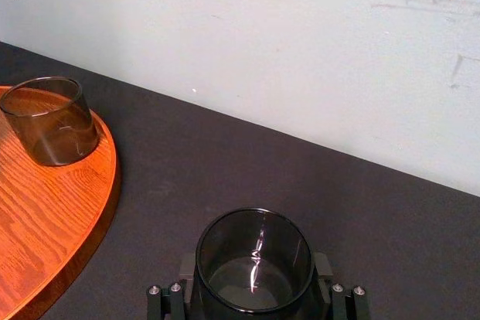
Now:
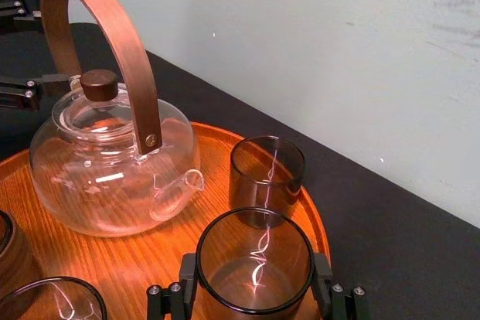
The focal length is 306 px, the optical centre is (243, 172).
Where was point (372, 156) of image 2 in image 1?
[184, 88]
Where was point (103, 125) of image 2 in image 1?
out of view
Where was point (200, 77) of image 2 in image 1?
[21, 47]
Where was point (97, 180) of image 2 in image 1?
out of view
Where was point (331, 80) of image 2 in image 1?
[126, 21]
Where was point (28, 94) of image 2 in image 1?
out of view
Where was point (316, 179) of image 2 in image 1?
[129, 118]
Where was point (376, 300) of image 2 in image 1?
[163, 200]
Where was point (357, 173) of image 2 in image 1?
[171, 106]
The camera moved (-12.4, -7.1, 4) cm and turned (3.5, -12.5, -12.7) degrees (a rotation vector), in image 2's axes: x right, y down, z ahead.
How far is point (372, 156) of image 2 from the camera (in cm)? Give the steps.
In image 1: (184, 88)
Lens distortion: small
Without the rotation = (184, 88) rotated by (-3.5, 12.5, 12.7) degrees = (269, 105)
Parallax in x = 269 - 372 = -103 px
Pixels from centre = 269 - 243 = 26 px
Depth = (focal length * move right - pixels from centre * move ahead) / parallax = (306 * (-12.4) - 26 * 4) / (-103) = (-3794.4 - 104) / (-103) = -3898.4 / (-103) = 37.8 cm
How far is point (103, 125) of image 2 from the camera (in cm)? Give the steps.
In image 1: out of view, so can't triangulate
Depth by eye: about 23.1 cm
